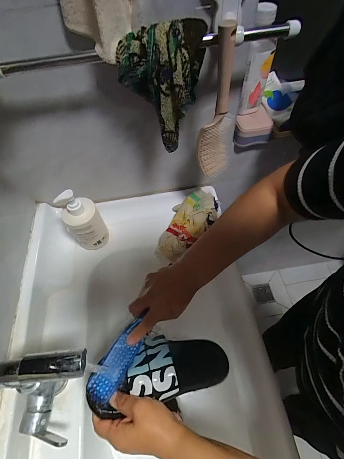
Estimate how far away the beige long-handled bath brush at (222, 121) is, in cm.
41.5
